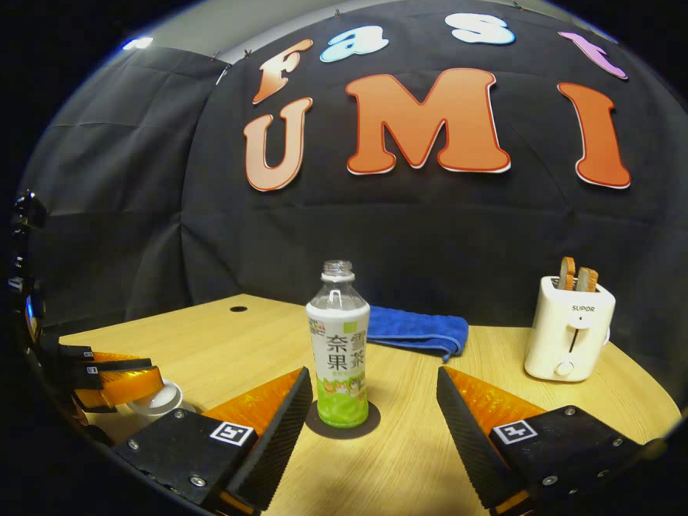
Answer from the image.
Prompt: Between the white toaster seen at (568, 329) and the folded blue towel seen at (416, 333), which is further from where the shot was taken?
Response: The folded blue towel

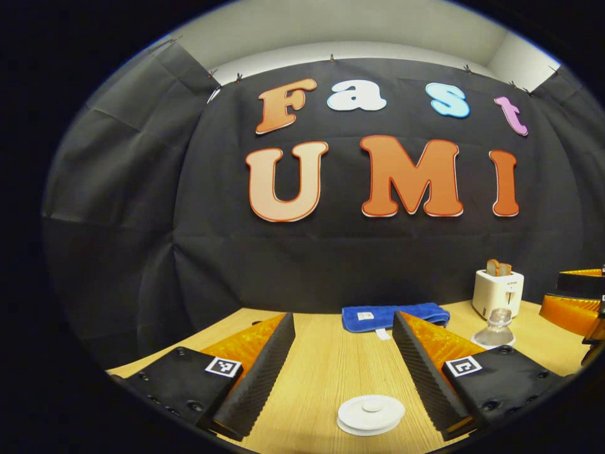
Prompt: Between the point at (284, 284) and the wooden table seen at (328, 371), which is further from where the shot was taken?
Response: The point at (284, 284)

